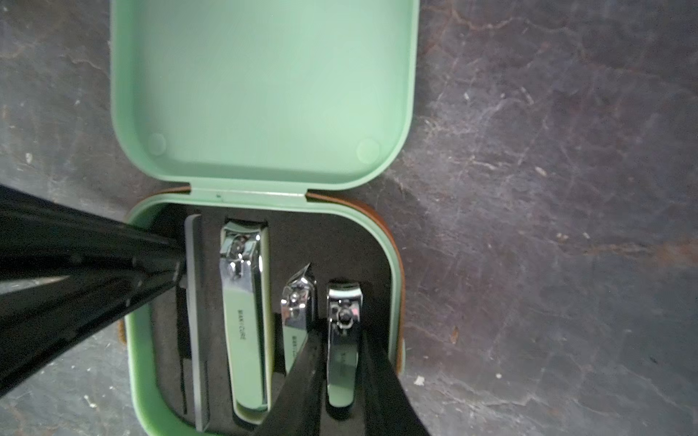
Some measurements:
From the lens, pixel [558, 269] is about 9.5 cm away.
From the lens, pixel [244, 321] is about 9.9 cm away.
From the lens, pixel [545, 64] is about 8.6 cm away.
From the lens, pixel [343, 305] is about 9.3 cm away.
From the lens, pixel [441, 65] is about 8.9 cm away.
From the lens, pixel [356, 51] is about 8.8 cm away.
